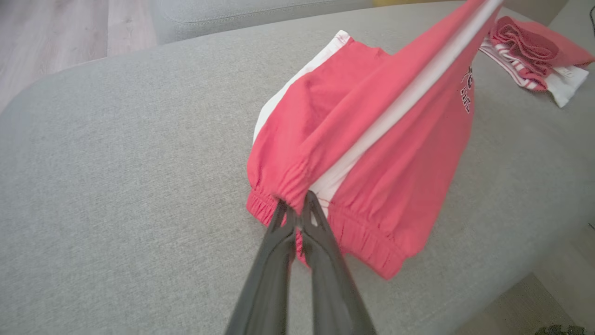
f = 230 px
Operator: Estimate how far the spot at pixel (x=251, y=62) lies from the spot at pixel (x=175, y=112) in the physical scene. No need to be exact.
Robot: 5 inches
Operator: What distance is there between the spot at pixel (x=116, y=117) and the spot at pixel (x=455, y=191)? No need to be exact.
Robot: 15 inches
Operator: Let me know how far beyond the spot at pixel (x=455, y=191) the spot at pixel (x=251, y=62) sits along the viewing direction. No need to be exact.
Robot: 3 inches
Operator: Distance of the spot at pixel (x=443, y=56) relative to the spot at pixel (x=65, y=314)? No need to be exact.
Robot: 12 inches
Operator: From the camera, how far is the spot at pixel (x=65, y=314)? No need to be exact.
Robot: 6 inches
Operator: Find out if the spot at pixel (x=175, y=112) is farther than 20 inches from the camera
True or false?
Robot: false
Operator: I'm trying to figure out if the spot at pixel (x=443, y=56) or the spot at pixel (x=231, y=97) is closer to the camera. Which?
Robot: the spot at pixel (x=443, y=56)
